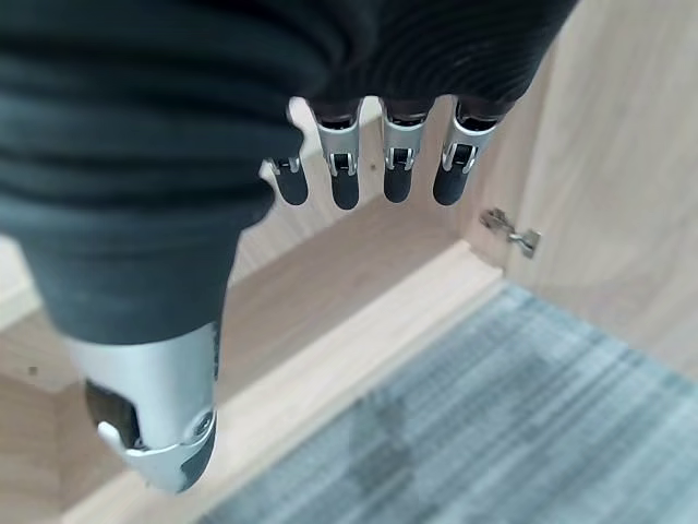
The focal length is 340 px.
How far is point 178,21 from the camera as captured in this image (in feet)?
0.136

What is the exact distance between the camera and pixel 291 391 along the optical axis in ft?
1.797

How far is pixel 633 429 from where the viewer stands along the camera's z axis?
1.600ft

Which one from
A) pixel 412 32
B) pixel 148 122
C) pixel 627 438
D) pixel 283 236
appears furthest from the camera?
pixel 283 236

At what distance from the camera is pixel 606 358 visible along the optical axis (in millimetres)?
549

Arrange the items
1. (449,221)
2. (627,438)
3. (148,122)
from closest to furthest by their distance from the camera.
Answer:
(148,122) → (627,438) → (449,221)

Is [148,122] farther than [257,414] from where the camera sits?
No

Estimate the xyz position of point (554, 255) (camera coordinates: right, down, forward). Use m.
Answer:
(0.328, -0.033, 0.512)

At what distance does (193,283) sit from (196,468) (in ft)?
0.179

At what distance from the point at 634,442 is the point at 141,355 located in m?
0.655

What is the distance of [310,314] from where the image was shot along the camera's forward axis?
61.9 centimetres

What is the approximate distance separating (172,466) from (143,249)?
55 mm

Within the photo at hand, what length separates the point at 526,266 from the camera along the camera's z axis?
567 mm

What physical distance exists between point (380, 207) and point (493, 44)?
0.686 m

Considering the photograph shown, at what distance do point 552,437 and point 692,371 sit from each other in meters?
0.205

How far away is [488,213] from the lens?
55.4 centimetres

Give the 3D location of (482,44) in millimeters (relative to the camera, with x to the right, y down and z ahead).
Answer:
(31, -48, 71)

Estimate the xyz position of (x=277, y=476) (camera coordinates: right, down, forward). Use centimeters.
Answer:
(-8.7, 31.0, 54.2)

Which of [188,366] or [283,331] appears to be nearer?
[188,366]

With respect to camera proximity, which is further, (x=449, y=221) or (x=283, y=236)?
(x=283, y=236)

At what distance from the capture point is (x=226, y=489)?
51.7cm

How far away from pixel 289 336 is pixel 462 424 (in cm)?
31.0

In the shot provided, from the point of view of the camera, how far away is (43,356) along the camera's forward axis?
57.5cm
